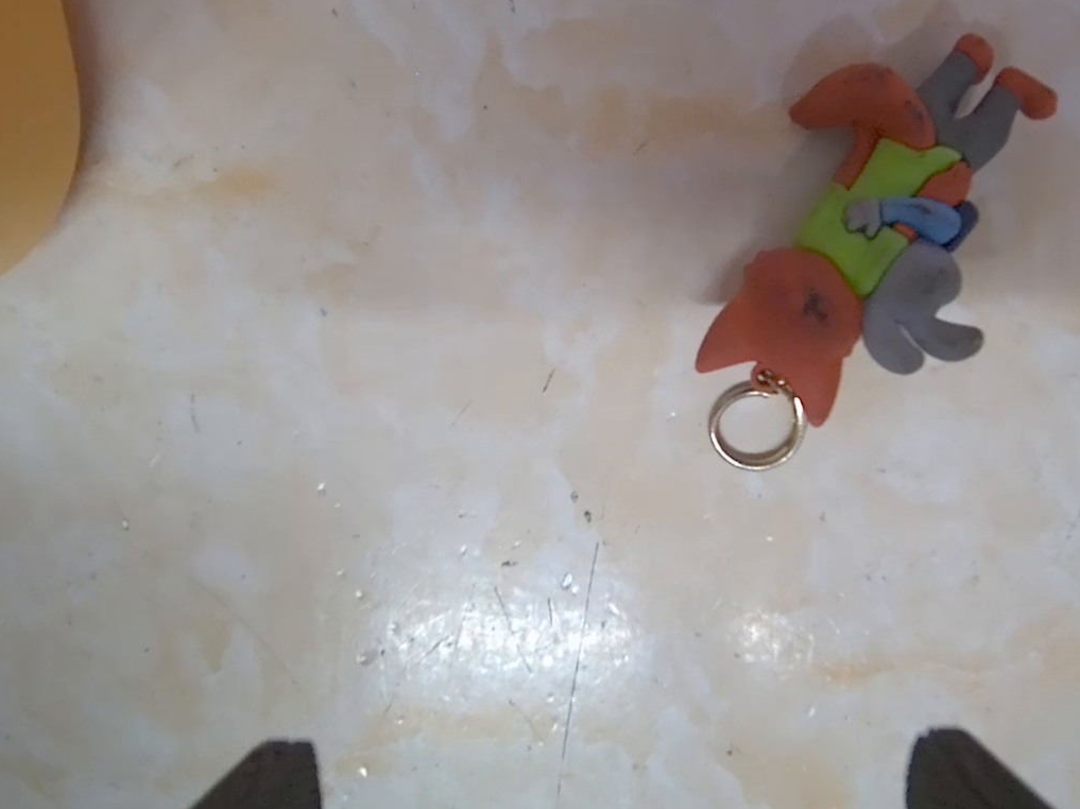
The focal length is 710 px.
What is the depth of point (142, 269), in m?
0.161
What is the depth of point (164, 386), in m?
0.167
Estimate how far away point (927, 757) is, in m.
0.093
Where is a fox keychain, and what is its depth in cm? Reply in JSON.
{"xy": [863, 279], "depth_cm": 14.4}
